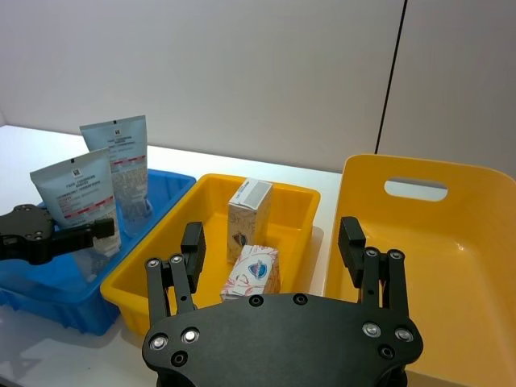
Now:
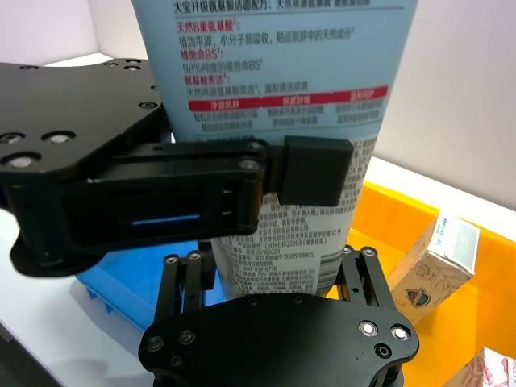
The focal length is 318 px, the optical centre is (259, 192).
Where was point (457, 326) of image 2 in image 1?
[282, 256]
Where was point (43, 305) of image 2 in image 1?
out of view
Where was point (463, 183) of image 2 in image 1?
[303, 163]
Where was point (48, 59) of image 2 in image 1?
out of view
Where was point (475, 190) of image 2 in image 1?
[312, 167]
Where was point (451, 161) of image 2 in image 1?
[289, 149]
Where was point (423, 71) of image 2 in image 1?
[247, 89]
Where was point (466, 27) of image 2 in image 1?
[259, 55]
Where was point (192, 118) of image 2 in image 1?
moved
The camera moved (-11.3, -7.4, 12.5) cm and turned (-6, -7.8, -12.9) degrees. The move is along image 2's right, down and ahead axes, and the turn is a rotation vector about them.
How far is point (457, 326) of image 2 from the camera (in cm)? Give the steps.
Match in image 1: (282, 256)
Lens distortion: small
With the camera's turn undone = (282, 256) rotated by (6, 7.8, 12.9) degrees = (314, 231)
Disparity in x = 314 - 457 = -143 px
Pixels from centre = 314 - 259 = 55 px
Depth = (focal length × move right - pixels from centre × move ahead) / disparity = (318 × (-11.3) - 55 × 12.5) / (-143) = (-3593.4 - 687.5) / (-143) = -4280.9 / (-143) = 29.9 cm
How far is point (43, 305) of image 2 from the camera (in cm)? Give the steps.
Match in image 1: out of view, so can't triangulate
Depth by eye ≈ 29.1 cm
